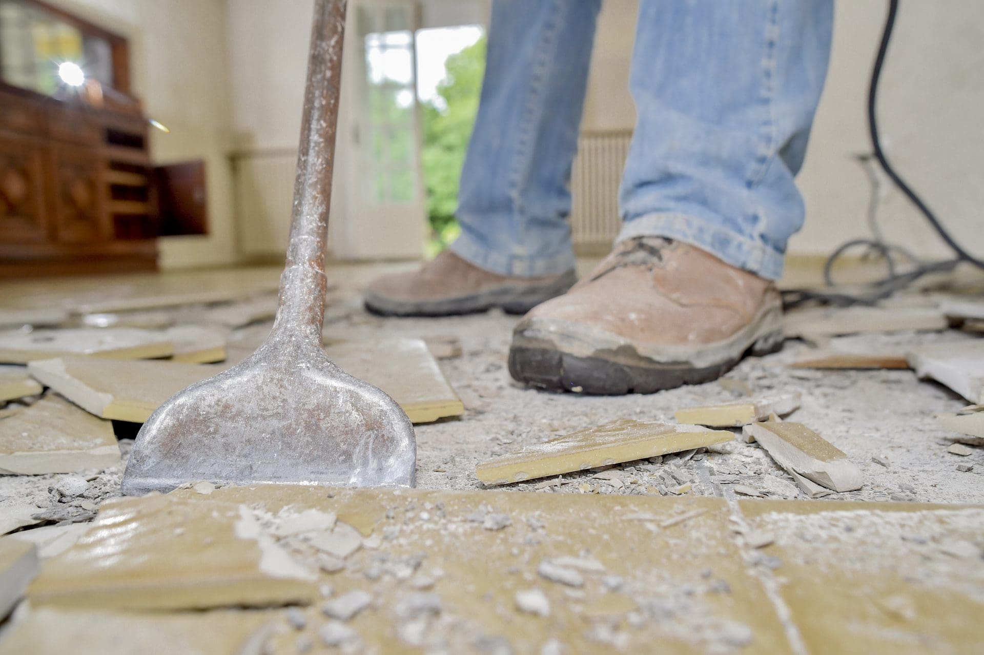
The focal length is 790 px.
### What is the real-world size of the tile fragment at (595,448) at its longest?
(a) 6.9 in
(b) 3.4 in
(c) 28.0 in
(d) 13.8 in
(a)

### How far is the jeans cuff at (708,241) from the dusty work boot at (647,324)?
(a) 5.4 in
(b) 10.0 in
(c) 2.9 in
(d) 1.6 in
(a)

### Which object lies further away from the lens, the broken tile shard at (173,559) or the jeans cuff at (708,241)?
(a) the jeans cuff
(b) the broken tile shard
(a)

